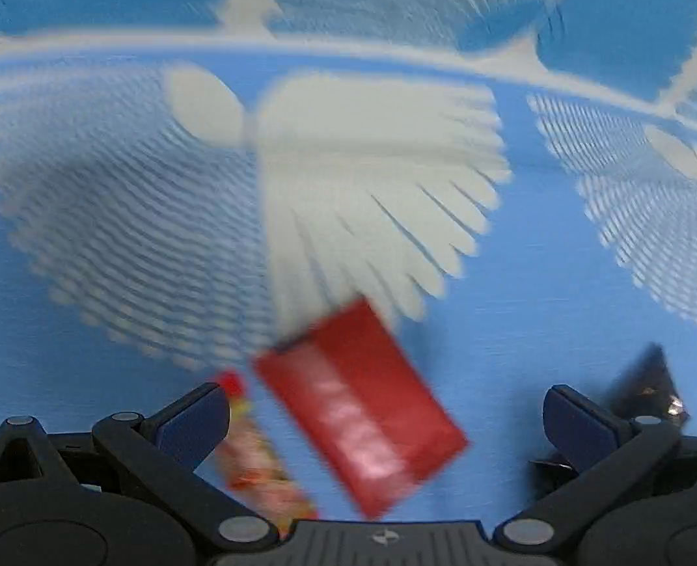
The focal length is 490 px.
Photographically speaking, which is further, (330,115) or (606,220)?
(606,220)

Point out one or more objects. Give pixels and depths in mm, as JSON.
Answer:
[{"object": "blue-and-white patterned cloth", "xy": [532, 305], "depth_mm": 215}, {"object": "red packet", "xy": [362, 412], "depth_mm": 183}, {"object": "dark wrapper", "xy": [650, 388], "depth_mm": 215}, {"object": "red-and-yellow wrapper", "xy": [258, 462], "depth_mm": 172}]

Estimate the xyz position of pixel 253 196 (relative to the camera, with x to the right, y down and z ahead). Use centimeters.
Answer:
(-4.0, -3.6, 19.9)

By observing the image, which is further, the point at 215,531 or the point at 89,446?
the point at 89,446

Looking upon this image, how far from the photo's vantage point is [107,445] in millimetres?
83

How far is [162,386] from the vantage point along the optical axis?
0.17 m

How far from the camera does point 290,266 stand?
195 mm

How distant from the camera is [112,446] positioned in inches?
3.26

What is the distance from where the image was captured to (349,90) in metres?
0.22

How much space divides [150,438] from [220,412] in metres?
0.04

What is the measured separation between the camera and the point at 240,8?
0.637 feet

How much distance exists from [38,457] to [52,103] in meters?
0.18

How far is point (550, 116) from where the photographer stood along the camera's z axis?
0.806 ft

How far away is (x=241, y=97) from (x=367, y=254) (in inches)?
3.65

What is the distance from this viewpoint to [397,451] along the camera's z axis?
0.596 feet

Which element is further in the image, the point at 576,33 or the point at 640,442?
the point at 576,33

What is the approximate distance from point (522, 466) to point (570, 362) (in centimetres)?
5.5

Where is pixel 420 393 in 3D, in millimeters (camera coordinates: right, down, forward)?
(28, 44, 190)
